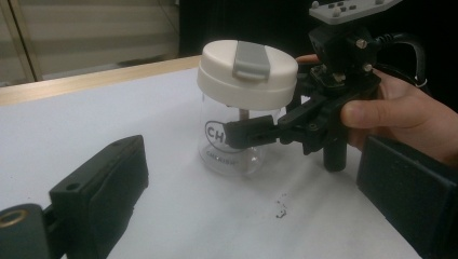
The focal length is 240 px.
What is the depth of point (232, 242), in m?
0.181
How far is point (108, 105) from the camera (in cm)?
31.1
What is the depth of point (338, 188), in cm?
24.7
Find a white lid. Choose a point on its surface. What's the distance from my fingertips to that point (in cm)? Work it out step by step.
Where the fingertips would meet: at (249, 145), depth ≈ 11.4 cm
White lid: at (247, 76), depth ≈ 15.9 cm
Forward = object depth - fingertip depth = 15.9 - 11.4 = 4.5 cm
Right of the fingertips ≈ 0.3 cm
Down from the fingertips ≈ -4.4 cm
Distance = √(forward² + right² + down²) = √(4.5² + 0.3² + (-4.4)²) = 6.3 cm
